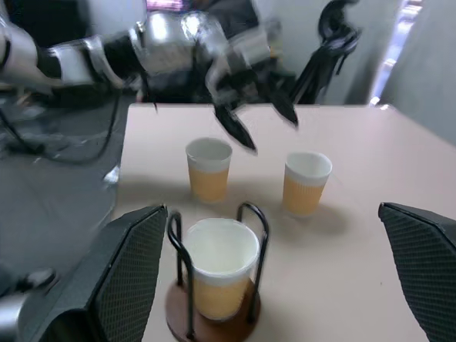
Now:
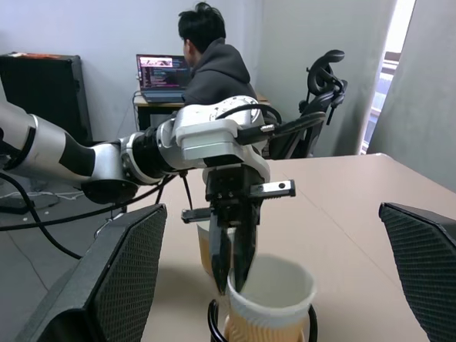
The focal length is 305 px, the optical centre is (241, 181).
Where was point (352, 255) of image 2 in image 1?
[339, 196]
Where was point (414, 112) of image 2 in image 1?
[430, 64]
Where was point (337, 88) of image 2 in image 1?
[350, 34]
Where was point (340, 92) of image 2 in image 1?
[354, 39]
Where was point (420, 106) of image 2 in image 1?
[438, 57]
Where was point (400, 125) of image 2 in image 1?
[415, 77]
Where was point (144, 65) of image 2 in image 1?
[152, 4]
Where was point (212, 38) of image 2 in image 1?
out of view
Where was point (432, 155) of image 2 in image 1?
[443, 111]
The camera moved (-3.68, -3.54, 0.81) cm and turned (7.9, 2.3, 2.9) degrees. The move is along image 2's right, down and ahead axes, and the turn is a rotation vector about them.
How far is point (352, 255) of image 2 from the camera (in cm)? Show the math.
In image 1: (339, 196)
Lens distortion: small
Corrected for the turn = (339, 196) rotated by (-7.9, -2.3, -2.9) degrees = (329, 234)
Shift in x = 329 − 352 = -23 px
Pixels from centre = 329 − 241 = 88 px
Depth = (focal length × move right − pixels from centre × move ahead) / shift = (305 × (-3.68) − 88 × 0.81) / (-23) = (-1122.4 − 71.28) / (-23) = -1193.68 / (-23) = 51.9 cm
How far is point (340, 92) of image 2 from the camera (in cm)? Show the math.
In image 1: (354, 39)
Lens distortion: small
Corrected for the turn = (354, 39) rotated by (-7.9, -2.3, -2.9) degrees = (329, 84)
Shift in x = 329 − 340 = -11 px
Pixels from centre = 329 − 241 = 88 px
Depth = (focal length × move right − pixels from centre × move ahead) / shift = (305 × (-3.68) − 88 × 0.81) / (-11) = (-1122.4 − 71.28) / (-11) = -1193.68 / (-11) = 108.5 cm
